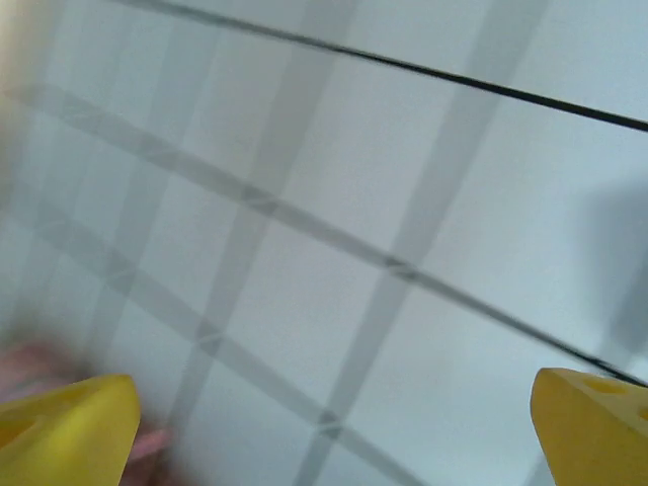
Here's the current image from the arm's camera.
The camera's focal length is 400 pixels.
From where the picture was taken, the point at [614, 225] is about 17.4 centimetres away.
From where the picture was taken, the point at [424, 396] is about 20.9 centimetres away.
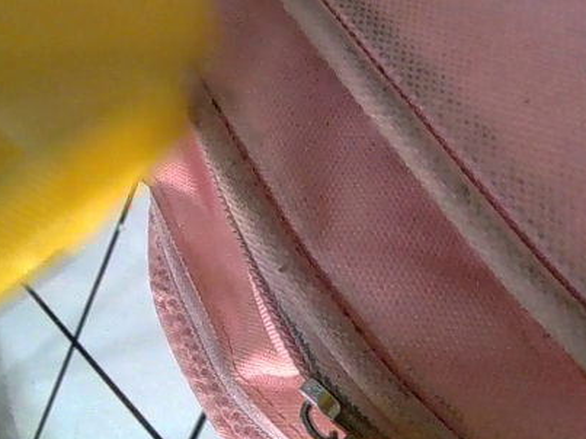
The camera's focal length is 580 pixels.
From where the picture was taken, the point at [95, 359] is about 30.0 centimetres away.
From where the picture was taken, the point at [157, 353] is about 27.2 centimetres away.
